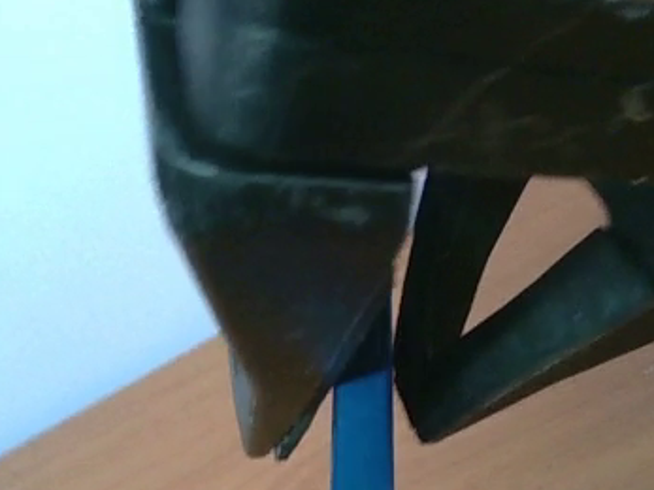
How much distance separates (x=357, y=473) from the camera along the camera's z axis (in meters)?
0.085

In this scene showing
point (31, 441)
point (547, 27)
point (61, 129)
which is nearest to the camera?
point (547, 27)

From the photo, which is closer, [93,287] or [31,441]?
[93,287]

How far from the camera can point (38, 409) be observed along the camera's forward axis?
557 mm

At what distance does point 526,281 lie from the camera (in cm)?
38.2

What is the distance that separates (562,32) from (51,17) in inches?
17.33

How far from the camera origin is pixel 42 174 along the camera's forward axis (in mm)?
476

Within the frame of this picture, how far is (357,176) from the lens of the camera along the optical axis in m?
0.053

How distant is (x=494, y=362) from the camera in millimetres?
109

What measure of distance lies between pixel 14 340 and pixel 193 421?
166mm

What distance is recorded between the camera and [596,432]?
27.6 cm

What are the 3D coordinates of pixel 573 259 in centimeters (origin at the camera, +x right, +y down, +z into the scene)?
(3.2, 0.2, 9.5)

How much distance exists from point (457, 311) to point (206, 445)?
0.323m

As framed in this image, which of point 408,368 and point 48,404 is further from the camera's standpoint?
point 48,404

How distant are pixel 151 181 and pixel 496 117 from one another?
17.78 inches

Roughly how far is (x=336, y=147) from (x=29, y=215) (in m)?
0.479

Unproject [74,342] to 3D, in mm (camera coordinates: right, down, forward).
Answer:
(-182, 70, 533)

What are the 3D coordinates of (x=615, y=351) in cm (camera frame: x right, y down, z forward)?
(3.8, 1.4, 9.4)

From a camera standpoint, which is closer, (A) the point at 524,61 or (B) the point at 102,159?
(A) the point at 524,61

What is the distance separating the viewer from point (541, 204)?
1.435 ft

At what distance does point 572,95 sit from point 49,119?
45.5 cm

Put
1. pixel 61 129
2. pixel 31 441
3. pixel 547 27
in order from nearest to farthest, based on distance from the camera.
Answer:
pixel 547 27 → pixel 61 129 → pixel 31 441

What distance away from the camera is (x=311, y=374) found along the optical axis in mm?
81
